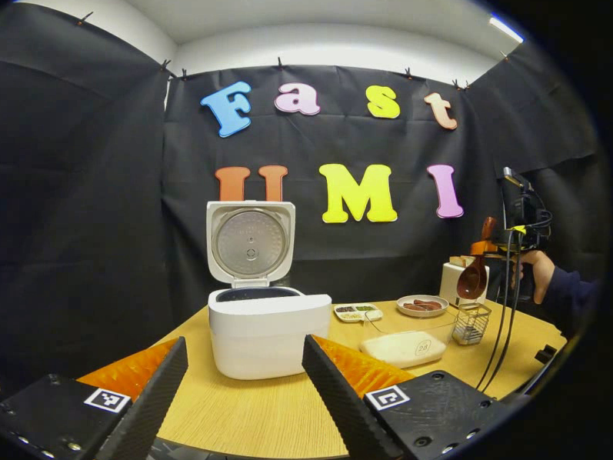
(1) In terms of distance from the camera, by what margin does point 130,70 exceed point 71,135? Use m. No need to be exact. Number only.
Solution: 0.19
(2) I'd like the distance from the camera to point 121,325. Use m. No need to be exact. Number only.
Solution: 0.64
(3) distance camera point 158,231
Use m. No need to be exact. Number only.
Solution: 0.87
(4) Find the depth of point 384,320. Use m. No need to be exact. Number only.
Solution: 0.68
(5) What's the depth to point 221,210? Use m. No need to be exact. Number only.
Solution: 0.55
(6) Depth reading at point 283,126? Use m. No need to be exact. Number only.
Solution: 1.02
